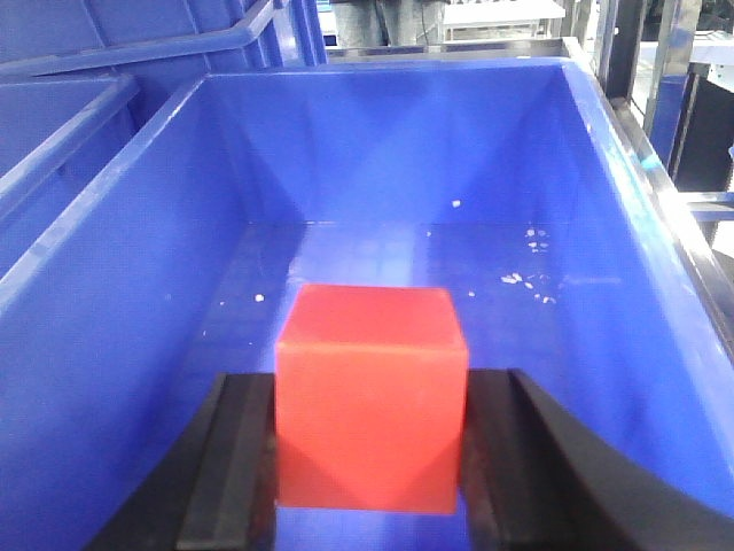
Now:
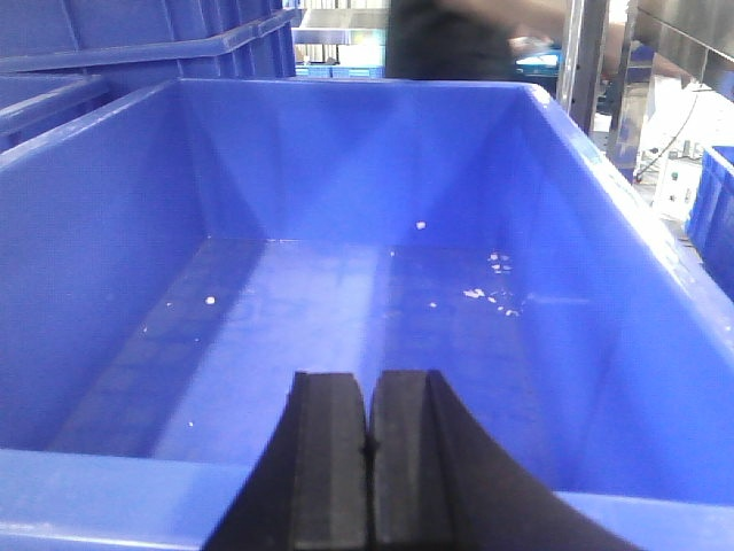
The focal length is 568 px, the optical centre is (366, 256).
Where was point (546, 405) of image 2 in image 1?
[582, 409]
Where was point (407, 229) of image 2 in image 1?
[443, 207]
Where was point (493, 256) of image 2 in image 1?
[530, 232]
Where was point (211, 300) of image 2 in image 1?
[260, 297]
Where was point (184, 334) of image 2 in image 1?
[239, 337]
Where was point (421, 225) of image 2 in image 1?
[456, 203]
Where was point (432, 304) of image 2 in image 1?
[471, 293]
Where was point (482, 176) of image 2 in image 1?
[517, 154]
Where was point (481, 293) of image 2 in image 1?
[518, 278]
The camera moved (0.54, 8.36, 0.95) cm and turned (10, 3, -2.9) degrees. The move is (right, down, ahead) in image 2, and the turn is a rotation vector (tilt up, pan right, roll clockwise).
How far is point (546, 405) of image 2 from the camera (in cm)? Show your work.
Same point in image 1: (582, 409)
Lens distortion: small
With the camera's turn undone = (582, 409) rotated by (-10, -3, 2.9) degrees = (551, 529)
Disparity in y = 529 - 405 = 124 px
Pixels from centre = 529 - 256 = 273 px
Depth = (focal length * move down - pixels from centre * move ahead) / disparity = (568 * 8.36 - 273 * 0.95) / 124 = (4748.48 - 259.35) / 124 = 4489.13 / 124 = 36.2 cm
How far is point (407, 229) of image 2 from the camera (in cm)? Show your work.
Same point in image 1: (443, 207)
Lens distortion: small
With the camera's turn undone = (443, 207) rotated by (-10, -3, 2.9) degrees = (413, 310)
Disparity in y = 310 - 229 = 81 px
Pixels from centre = 310 - 256 = 54 px
Depth = (focal length * move down - pixels from centre * move ahead) / disparity = (568 * 8.36 - 54 * 0.95) / 81 = (4748.48 - 51.3) / 81 = 4697.18 / 81 = 58.0 cm
